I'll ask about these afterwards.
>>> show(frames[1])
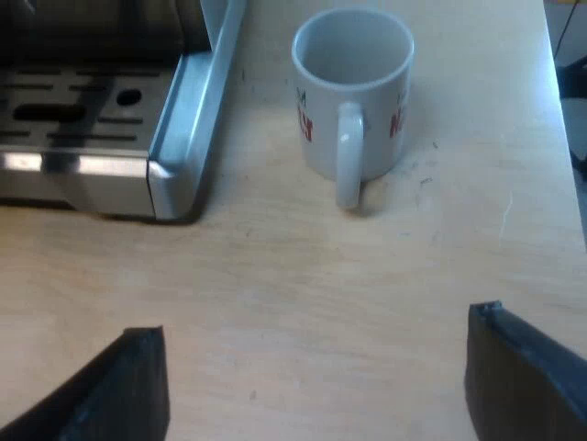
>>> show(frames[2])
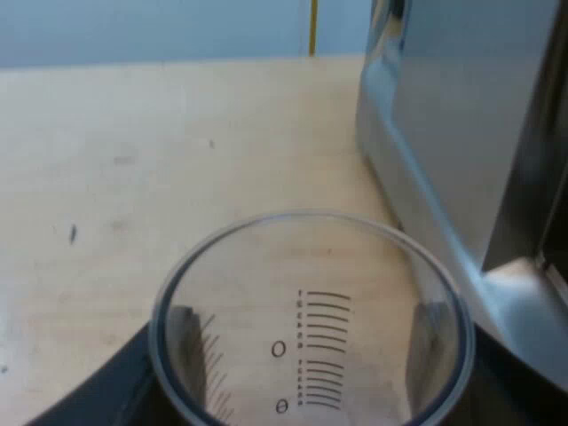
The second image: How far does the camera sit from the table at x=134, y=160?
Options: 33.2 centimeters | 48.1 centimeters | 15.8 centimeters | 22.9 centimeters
33.2 centimeters
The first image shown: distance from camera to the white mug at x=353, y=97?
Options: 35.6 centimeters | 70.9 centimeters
35.6 centimeters
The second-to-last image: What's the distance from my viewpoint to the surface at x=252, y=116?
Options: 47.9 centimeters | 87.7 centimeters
47.9 centimeters
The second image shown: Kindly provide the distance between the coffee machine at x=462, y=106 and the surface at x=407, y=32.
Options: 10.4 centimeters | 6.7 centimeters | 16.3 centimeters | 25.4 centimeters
6.7 centimeters
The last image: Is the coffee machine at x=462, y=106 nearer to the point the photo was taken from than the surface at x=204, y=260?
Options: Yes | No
No
